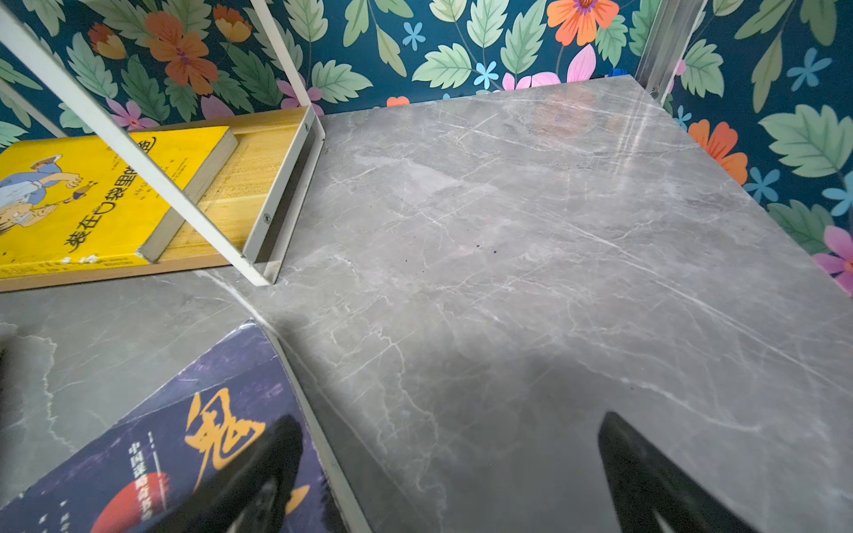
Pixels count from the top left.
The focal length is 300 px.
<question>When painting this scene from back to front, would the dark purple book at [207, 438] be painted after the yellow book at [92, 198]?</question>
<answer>yes</answer>
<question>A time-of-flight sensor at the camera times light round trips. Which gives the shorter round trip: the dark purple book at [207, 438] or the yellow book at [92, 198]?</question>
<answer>the dark purple book</answer>
